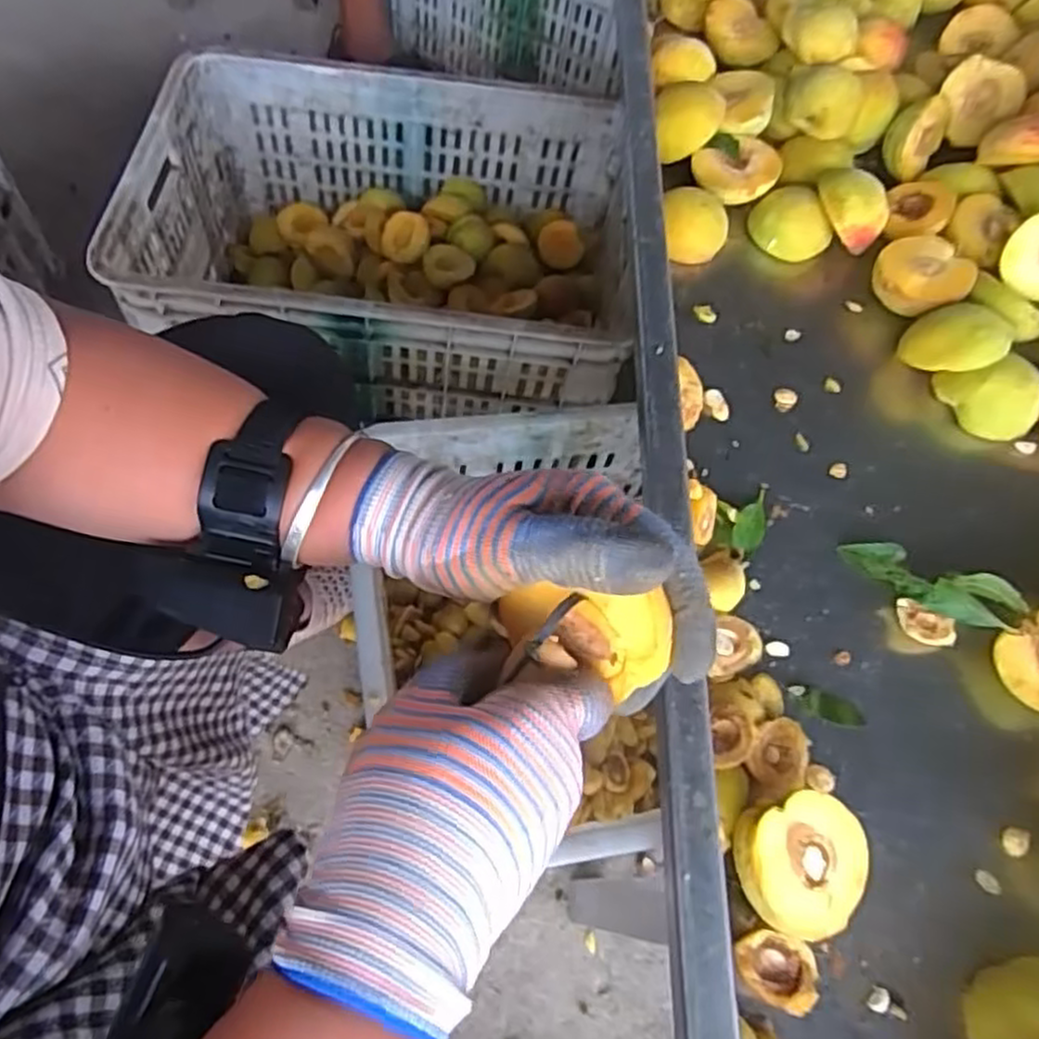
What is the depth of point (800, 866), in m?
0.331
